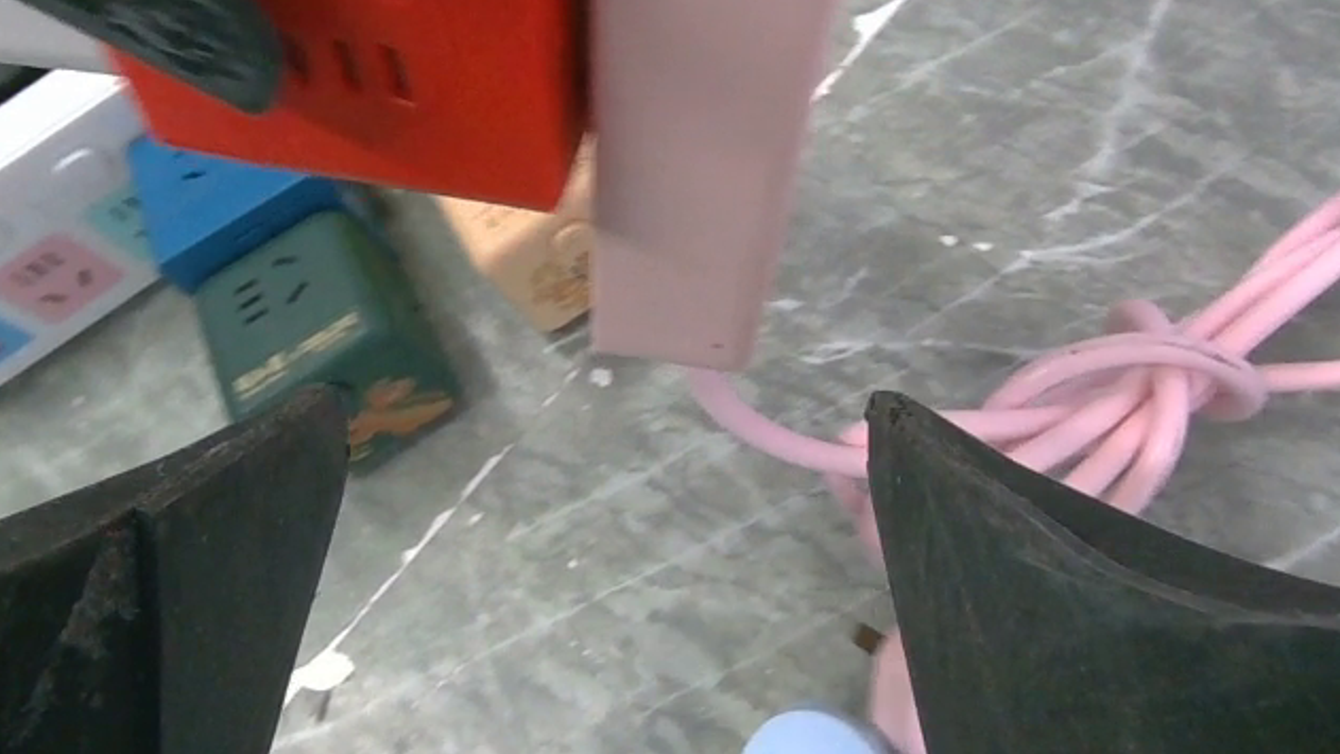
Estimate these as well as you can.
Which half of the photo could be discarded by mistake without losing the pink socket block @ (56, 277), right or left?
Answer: right
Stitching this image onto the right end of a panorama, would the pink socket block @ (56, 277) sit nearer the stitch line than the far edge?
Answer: yes
